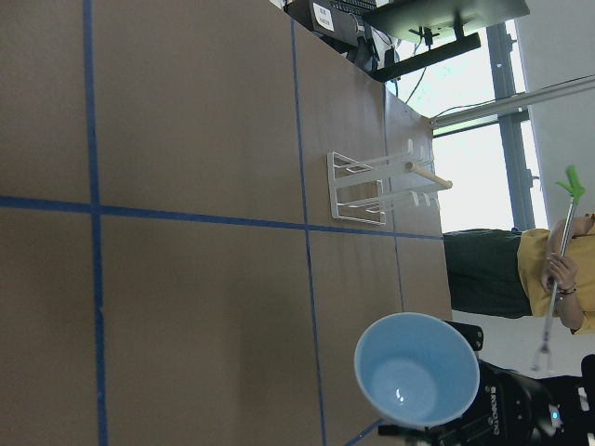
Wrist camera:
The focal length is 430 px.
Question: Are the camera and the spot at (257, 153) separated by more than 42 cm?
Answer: Yep

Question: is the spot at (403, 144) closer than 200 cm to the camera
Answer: Yep

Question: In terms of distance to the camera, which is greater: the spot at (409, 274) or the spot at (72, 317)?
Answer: The spot at (409, 274)

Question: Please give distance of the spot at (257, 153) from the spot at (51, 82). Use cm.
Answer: 31.4 cm

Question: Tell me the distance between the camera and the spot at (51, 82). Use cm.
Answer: 43.2 cm

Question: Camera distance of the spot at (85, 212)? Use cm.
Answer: 44.5 cm

